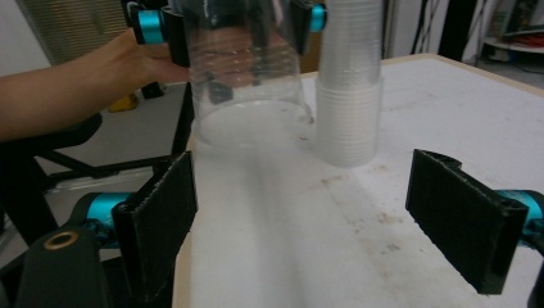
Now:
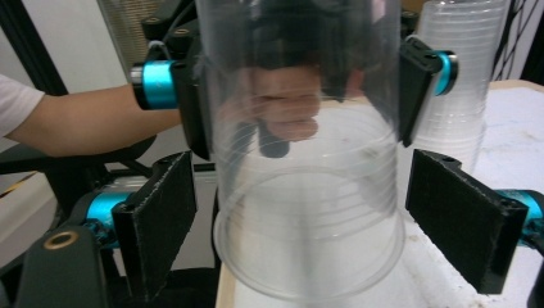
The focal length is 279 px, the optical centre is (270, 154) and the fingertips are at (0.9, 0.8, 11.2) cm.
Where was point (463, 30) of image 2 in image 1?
[358, 0]
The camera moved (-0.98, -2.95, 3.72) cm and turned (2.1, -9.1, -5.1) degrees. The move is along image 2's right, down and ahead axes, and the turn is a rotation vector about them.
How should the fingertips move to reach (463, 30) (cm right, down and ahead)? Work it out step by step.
Same point in image 1: (358, 0)
Lens distortion: small
Corrected for the turn = (358, 0) rotated by (-2.1, 9.1, 5.1) degrees = (421, 14)
Parallax in x = 421 − 463 = -42 px
Pixels from centre = 421 − 270 = 151 px
Depth = (focal length × move right − pixels from centre × move ahead) ÷ parallax = (279 × (-0.98) − 151 × 3.72) ÷ (-42) = (-273.42 − 561.72) ÷ (-42) = -835.14 ÷ (-42) = 19.9 cm
Right of the camera ≈ 13.9 cm
Down from the camera ≈ -9.0 cm
Offset = (right, down, depth) − fingertips = (13.9, -9.0, 19.9) − (0.9, 0.8, 11.2) = (13.0, -9.8, 8.7) cm
Would closing now pinch that exact spot? no
